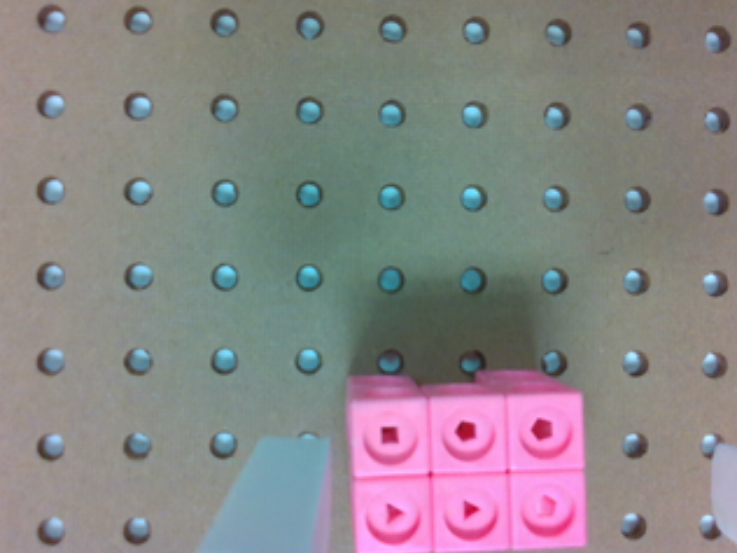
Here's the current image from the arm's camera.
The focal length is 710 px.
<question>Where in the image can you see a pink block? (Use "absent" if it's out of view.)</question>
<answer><465, 470></answer>
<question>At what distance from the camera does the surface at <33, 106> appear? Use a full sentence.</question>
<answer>From where the picture was taken, the surface at <33, 106> is about 8.4 inches away.</answer>
